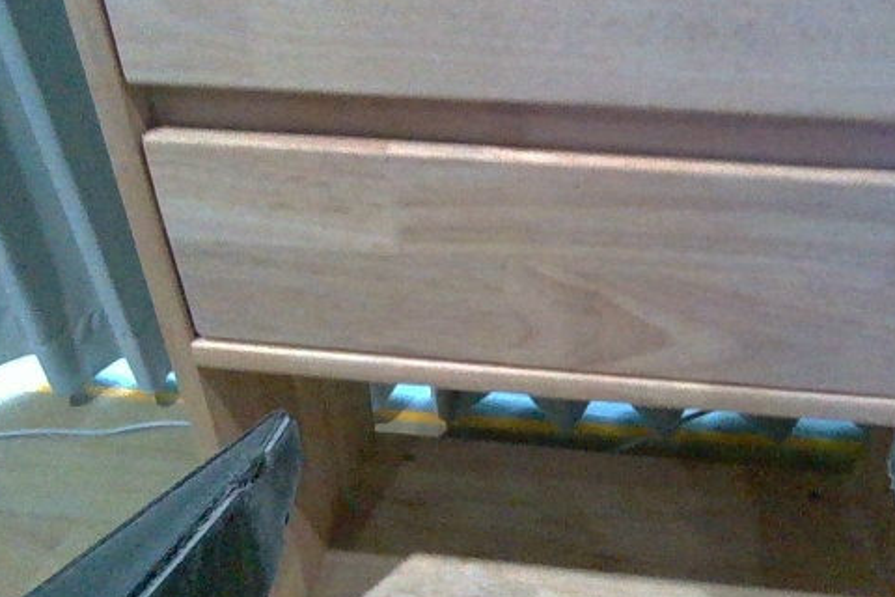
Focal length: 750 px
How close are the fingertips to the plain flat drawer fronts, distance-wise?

Approximately 30.1 centimetres

